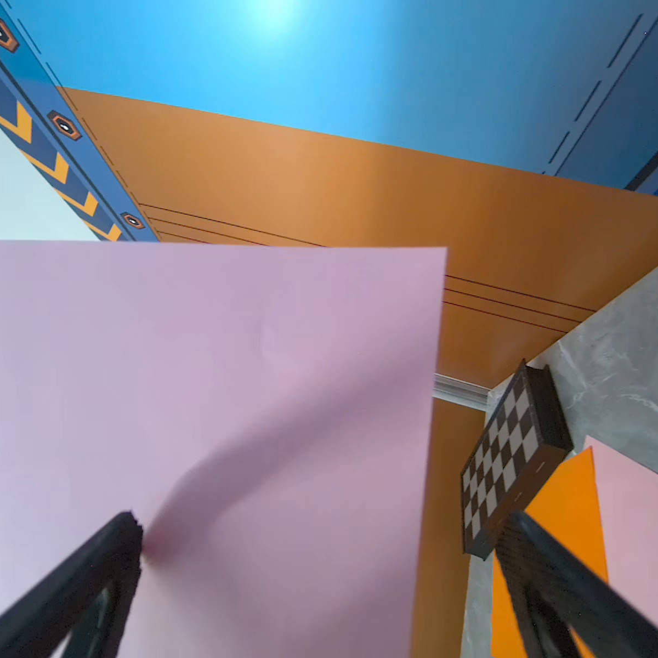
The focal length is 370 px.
Query: Horizontal alignment with the pink paper seen at (205, 389) requires moving which way, left or right?
Result: left
Query: Give the along-axis distance from the fingertip plane to the pink paper seen at (205, 389). Report lengths in centimetres. Just the number.
Result: 2.2
Query: In the picture from the camera on the wrist, what's the up/down difference between the pink paper seen at (205, 389) and the gripper's direction line in centimetres?
Result: 2.5 up
